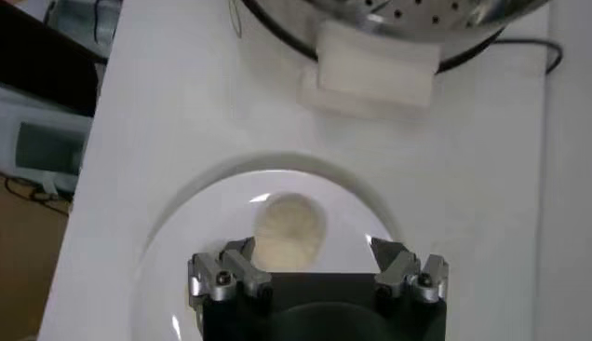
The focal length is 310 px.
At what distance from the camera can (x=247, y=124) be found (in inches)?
15.19

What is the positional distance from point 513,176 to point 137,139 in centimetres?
49.8

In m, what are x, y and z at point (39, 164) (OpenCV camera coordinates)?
(-0.699, -0.016, 0.831)

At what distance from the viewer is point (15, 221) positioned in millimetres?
971

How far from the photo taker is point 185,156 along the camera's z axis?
1.225ft

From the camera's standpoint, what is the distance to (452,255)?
395 mm

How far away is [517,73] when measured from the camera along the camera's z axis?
43.5cm

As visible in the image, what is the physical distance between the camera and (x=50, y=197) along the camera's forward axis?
0.954 meters

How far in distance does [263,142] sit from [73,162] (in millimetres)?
737

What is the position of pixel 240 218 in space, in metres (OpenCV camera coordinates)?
(-0.066, 0.057, 0.363)

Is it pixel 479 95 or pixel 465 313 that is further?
pixel 479 95

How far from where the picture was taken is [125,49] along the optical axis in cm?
38.3

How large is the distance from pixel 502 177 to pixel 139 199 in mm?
474

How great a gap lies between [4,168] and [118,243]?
0.744 m

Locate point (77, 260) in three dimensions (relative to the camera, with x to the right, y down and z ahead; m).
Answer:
(-0.249, 0.102, 0.347)

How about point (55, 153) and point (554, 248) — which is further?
point (55, 153)

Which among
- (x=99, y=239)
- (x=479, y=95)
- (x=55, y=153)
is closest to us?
(x=99, y=239)

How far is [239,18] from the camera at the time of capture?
401 millimetres

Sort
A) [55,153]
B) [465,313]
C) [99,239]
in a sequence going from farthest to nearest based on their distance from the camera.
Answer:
[55,153]
[465,313]
[99,239]

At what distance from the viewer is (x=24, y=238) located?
972 mm

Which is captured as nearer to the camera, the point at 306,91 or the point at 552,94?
the point at 306,91

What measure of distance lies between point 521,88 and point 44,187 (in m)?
1.102

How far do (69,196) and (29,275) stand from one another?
0.347 m
